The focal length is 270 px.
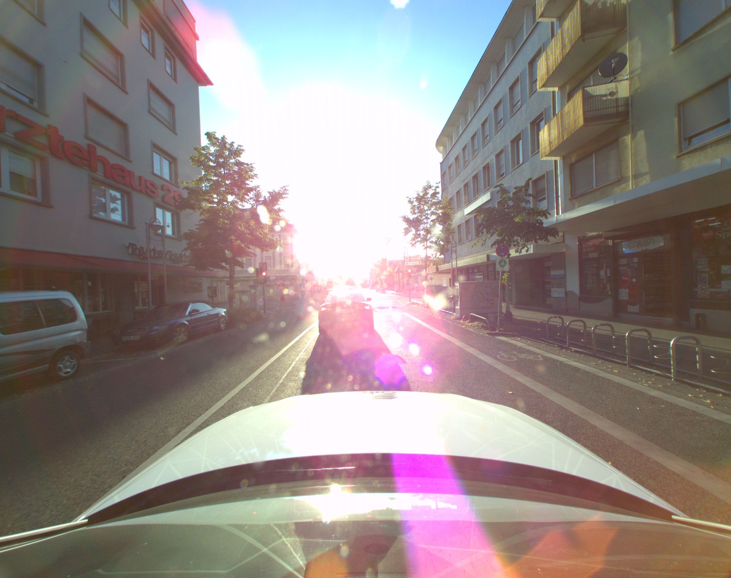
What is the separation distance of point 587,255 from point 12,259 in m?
18.7

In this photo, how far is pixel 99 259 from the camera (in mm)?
10679

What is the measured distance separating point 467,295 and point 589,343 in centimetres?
579

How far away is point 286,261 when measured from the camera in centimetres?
4581

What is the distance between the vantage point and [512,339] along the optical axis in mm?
7691

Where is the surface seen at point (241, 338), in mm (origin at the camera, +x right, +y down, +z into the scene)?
(-4383, 1709, 9312)

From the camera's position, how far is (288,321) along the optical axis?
13.4m

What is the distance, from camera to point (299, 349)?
693 centimetres

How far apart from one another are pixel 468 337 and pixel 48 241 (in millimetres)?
14079

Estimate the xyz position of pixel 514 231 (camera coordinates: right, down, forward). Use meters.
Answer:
(4.74, -1.84, 9.02)

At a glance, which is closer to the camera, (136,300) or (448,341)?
(448,341)

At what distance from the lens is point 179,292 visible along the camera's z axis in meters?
15.8

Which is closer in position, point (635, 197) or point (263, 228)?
point (635, 197)

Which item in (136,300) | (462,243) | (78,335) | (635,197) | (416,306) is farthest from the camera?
(462,243)

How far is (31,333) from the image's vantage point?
4.79 m

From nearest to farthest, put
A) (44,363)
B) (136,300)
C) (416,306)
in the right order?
(44,363), (136,300), (416,306)

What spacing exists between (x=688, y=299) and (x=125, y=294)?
20.4 m

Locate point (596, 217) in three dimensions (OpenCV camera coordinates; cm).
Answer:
(818, -250, 991)

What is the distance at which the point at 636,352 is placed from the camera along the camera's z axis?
5699 millimetres

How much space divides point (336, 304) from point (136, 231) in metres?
11.4

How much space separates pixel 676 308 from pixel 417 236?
13.3 m

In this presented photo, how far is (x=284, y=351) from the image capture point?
682 centimetres

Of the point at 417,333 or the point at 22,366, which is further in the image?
the point at 417,333
